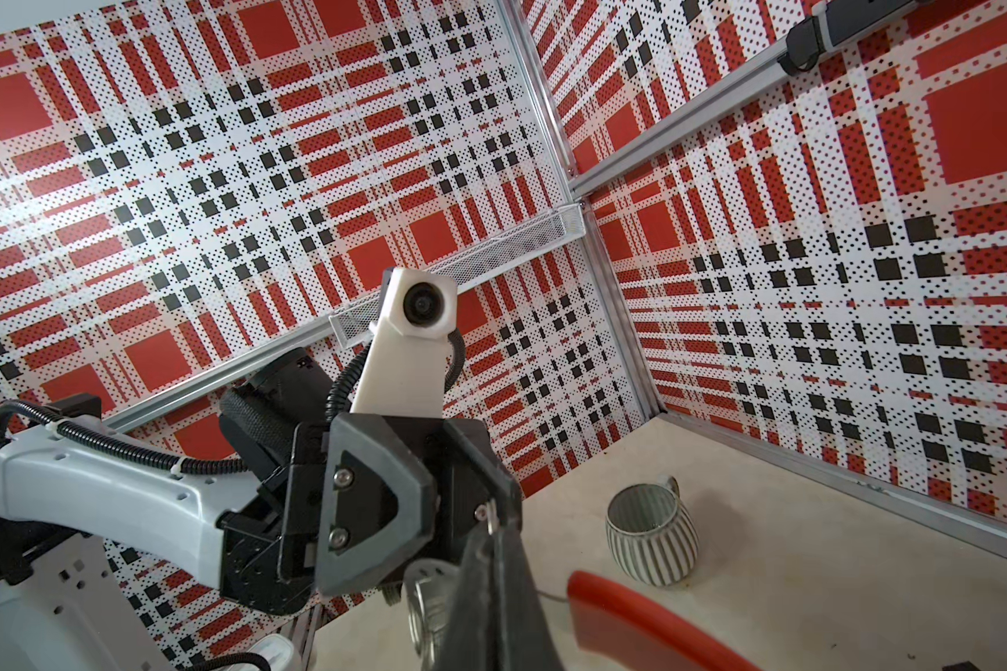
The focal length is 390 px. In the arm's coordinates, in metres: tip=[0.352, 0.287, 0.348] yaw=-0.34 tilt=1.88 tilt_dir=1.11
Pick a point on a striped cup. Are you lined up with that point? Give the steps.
Striped cup: at (651, 537)
Going straight down, the gripper lands: below the image
Error right in the image ≈ 0.093 m
Error up in the image ≈ 0.309 m
Image right, in the arm's axes = (cos(yaw), sin(yaw)) = (cos(-0.34), sin(-0.34)) = (0.943, -0.333)
Image up, in the arm's axes = (-sin(yaw), cos(yaw)) = (0.333, 0.943)
Move = error right × image right + error up × image up = 0.093 × (0.943, -0.333) + 0.309 × (0.333, 0.943) = (0.191, 0.260) m
Goal = tip + move = (0.352, 0.287) + (0.191, 0.260) = (0.543, 0.547) m
Distance to move = √(0.191² + 0.260²) = 0.323 m
Lined up (within 0.02 m)? 0.323 ≥ 0.02, so no
